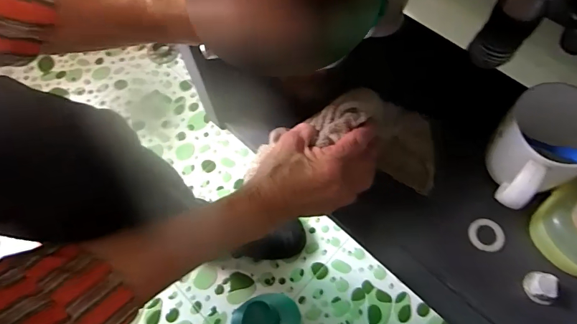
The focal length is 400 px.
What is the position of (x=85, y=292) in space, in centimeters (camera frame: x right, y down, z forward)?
(-14.6, 9.4, 28.8)

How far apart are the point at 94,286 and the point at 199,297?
429mm

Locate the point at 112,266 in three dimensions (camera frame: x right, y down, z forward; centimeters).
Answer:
(-13.4, 7.9, 30.3)

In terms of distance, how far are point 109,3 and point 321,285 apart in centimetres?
55.9

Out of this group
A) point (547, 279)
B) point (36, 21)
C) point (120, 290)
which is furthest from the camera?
point (547, 279)

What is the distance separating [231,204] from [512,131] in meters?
0.273

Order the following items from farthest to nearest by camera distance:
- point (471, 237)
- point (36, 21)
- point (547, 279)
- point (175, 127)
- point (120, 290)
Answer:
point (175, 127) > point (471, 237) > point (547, 279) > point (120, 290) > point (36, 21)

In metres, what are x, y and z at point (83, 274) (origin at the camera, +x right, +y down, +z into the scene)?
(-0.150, 0.083, 0.293)

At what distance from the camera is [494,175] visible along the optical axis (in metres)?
0.425

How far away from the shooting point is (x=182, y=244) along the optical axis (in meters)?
0.320

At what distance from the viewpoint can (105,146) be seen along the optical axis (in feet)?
1.176

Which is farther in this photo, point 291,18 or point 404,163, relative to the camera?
point 404,163

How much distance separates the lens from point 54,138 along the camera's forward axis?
33.9 centimetres

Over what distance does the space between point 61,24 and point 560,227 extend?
17.95 inches

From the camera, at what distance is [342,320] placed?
668mm

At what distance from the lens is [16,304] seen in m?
0.267

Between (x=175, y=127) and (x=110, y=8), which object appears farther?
(x=175, y=127)

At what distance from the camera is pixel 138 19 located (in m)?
0.291

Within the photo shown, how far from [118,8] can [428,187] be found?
33.9 cm

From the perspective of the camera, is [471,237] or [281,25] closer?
[281,25]

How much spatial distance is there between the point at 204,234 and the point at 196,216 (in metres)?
0.023

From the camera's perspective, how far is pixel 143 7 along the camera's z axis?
288mm

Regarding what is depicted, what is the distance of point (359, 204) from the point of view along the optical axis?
0.437 metres
